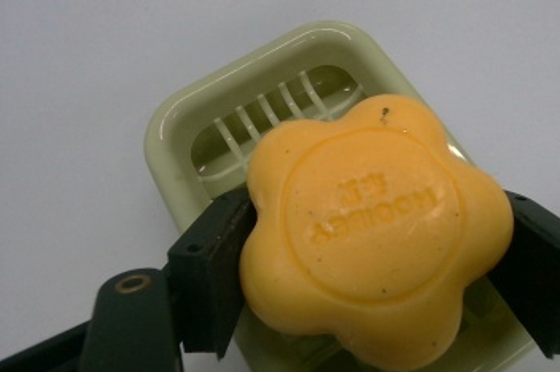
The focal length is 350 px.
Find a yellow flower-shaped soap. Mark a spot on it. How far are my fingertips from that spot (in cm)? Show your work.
Where the fingertips would meet: at (362, 213), depth ~ 11.4 cm
Yellow flower-shaped soap: at (382, 231), depth ~ 6.5 cm
Ahead = object depth - fingertip depth = 6.5 - 11.4 = -4.9 cm
Right of the fingertips ~ 0.0 cm
Down from the fingertips ~ 0.0 cm
Straight-line distance = sqrt(ahead**2 + right**2 + down**2) = sqrt((-4.9)**2 + 0.0**2 + 0.0**2) = 4.9 cm
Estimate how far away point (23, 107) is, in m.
0.149
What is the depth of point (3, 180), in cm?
14.0
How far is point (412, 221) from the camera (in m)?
0.065
